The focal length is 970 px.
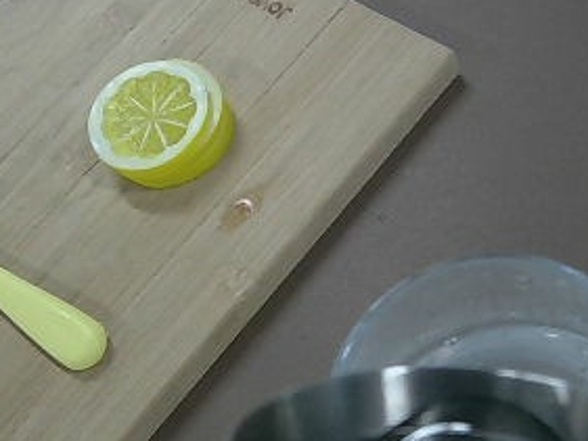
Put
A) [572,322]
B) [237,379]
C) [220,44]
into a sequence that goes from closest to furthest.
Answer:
[572,322], [237,379], [220,44]

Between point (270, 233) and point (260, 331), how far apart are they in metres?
0.042

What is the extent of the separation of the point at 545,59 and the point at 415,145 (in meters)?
0.072

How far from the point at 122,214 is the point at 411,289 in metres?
0.274

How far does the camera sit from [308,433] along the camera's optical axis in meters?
0.191

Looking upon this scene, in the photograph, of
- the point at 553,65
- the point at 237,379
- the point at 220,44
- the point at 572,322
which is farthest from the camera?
the point at 220,44

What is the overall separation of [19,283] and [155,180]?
74 millimetres

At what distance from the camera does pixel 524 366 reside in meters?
0.195

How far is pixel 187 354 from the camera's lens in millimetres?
402

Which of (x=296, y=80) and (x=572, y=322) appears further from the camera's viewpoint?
(x=296, y=80)

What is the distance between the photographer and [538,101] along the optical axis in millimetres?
431

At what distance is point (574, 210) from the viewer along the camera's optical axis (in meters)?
0.401

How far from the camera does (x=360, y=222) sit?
0.427 metres

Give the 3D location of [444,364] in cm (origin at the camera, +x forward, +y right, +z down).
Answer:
(19.5, 3.0, 2.9)

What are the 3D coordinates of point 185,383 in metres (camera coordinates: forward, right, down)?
(0.406, -0.045, 0.068)

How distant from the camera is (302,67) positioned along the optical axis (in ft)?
1.500

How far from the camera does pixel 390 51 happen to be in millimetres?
448

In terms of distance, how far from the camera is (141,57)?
48.9 cm

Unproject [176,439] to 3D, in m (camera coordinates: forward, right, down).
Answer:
(0.403, -0.048, 0.090)

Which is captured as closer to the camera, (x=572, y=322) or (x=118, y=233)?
(x=572, y=322)

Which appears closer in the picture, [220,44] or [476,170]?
[476,170]

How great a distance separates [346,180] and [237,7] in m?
0.120

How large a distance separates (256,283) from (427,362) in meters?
0.219
